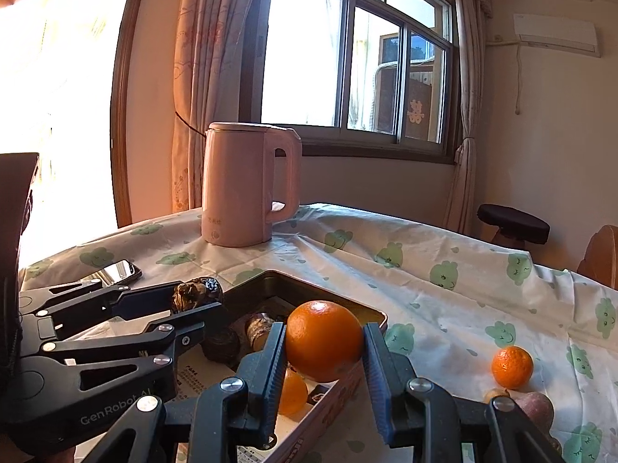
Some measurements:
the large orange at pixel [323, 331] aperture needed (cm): 3.1
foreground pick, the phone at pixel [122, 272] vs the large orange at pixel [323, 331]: large orange
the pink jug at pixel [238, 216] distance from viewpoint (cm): 46.9
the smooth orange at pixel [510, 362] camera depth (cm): 21.1
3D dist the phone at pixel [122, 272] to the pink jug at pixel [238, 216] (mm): 217
